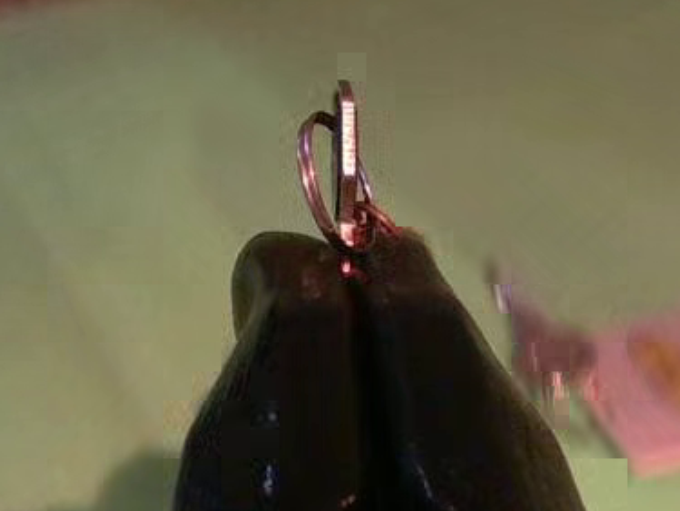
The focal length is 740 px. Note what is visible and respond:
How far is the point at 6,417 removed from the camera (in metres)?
0.211

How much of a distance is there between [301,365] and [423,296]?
1.7cm

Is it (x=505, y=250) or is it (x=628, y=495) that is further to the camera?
(x=505, y=250)

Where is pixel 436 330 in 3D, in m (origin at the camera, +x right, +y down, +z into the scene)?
(0.009, 0.007, 0.072)

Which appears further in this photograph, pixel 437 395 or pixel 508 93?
pixel 508 93

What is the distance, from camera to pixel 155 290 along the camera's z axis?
248mm

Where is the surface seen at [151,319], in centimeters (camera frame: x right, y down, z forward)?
(-6.1, 2.2, 24.0)

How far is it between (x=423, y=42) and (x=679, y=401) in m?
0.214

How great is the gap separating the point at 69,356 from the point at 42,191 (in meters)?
0.080

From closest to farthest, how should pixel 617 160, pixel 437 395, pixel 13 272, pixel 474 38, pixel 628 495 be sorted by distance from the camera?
pixel 437 395 → pixel 628 495 → pixel 13 272 → pixel 617 160 → pixel 474 38

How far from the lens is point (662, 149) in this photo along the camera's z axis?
1.077ft

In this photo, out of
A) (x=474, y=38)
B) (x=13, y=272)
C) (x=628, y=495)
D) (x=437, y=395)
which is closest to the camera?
(x=437, y=395)

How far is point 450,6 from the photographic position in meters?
0.400

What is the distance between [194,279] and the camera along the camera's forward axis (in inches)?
9.97

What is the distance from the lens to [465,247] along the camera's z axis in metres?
0.272

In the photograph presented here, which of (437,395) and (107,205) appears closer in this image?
(437,395)

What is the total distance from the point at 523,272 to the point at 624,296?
35mm

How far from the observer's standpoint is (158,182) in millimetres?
285

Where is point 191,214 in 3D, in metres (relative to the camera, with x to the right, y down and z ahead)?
(-0.055, -0.015, 0.274)

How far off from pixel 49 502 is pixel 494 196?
0.632ft

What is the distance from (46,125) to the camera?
303mm

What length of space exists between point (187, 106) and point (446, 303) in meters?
0.264

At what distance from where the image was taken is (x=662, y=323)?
0.257m
